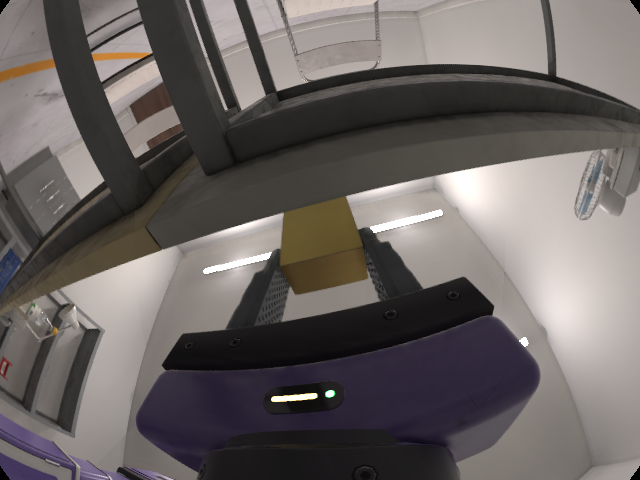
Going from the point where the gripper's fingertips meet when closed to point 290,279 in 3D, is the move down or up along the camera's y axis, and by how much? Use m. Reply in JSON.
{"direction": "down", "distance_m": 0.018}

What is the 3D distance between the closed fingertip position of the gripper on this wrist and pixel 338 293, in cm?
235.4

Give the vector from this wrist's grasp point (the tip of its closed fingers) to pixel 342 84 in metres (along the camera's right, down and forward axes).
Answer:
(0.056, -0.418, 0.340)

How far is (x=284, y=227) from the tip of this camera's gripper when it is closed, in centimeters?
3.8

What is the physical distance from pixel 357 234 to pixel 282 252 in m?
0.054

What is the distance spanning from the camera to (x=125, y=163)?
16.4cm

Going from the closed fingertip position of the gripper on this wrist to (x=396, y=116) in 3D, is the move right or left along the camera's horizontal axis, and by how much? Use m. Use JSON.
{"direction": "right", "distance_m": 0.056}

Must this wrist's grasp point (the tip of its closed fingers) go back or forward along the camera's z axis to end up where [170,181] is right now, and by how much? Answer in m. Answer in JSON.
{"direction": "forward", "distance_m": 0.033}

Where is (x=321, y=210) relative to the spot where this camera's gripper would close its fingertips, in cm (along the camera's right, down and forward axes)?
(-0.2, -3.4, 1.0)

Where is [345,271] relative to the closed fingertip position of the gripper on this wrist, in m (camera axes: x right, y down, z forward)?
(0.015, 0.012, -0.021)

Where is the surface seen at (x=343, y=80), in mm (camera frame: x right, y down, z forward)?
(61, -417, 519)

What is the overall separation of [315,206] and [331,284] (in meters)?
0.070

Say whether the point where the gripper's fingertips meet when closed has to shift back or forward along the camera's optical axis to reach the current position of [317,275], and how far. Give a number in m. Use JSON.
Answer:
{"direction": "back", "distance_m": 0.021}

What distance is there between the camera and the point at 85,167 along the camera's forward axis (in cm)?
189.1

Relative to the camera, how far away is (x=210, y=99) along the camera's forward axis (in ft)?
0.460

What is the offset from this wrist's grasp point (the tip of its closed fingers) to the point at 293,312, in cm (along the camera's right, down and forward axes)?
(-28.4, 76.0, 223.2)

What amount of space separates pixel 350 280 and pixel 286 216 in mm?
78

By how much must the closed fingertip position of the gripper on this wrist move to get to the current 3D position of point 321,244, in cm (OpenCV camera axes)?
(-0.2, -0.7, -2.3)

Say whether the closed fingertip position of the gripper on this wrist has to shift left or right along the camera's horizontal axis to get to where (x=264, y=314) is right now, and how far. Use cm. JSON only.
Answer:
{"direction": "left", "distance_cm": 3.1}

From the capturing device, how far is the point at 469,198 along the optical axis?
250.1 centimetres
